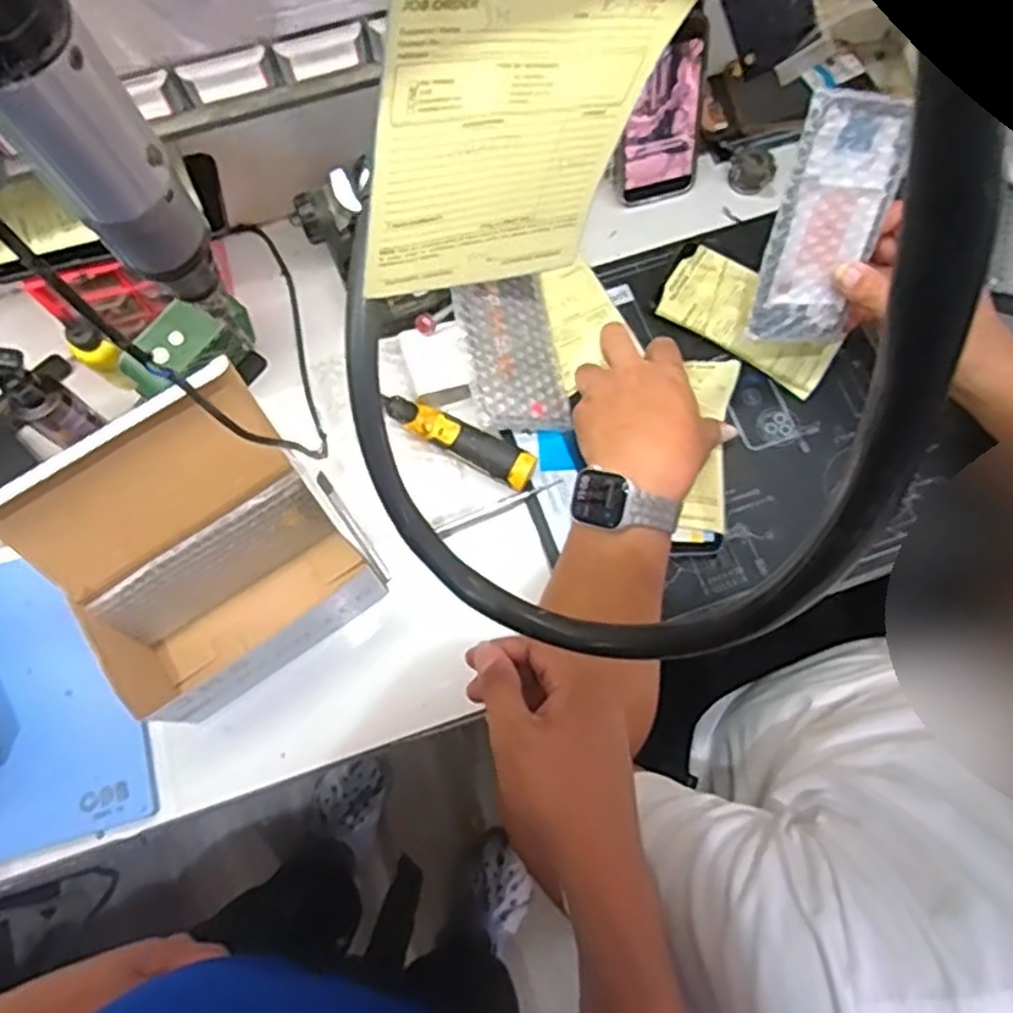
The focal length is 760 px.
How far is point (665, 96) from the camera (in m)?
0.66
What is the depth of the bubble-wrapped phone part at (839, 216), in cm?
54.7
